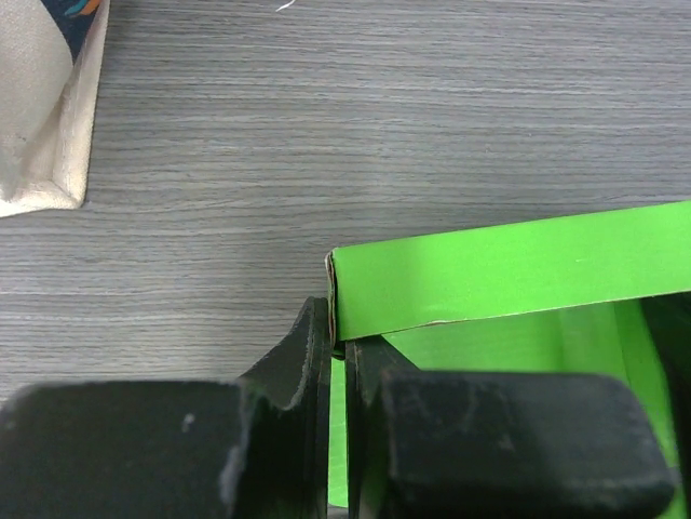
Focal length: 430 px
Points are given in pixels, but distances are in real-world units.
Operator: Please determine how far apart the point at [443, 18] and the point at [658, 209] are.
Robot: 0.142 m
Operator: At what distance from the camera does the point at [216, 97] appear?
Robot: 0.188 m
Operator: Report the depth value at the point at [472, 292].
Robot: 0.103 m
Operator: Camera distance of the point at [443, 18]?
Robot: 0.200 m
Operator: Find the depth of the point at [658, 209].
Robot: 0.107 m
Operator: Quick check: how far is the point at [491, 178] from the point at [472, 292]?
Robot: 0.108 m
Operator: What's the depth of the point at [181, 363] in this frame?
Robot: 0.176 m
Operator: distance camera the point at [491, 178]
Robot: 0.194 m
